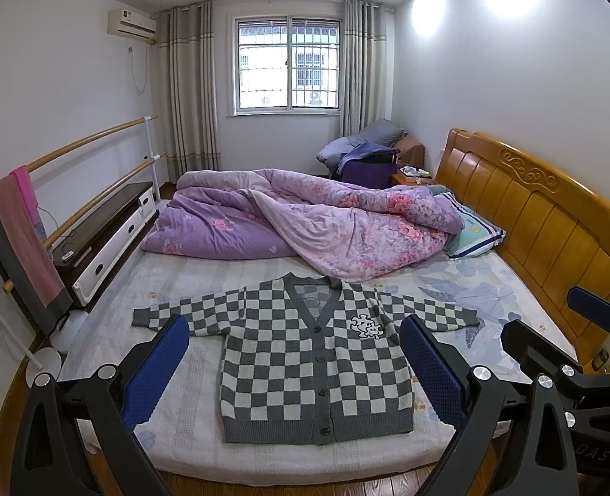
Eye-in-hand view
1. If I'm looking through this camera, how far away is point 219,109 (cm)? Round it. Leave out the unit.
295
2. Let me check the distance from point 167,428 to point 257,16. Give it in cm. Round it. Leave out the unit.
385
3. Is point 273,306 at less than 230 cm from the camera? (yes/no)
Yes
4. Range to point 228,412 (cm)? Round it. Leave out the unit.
59
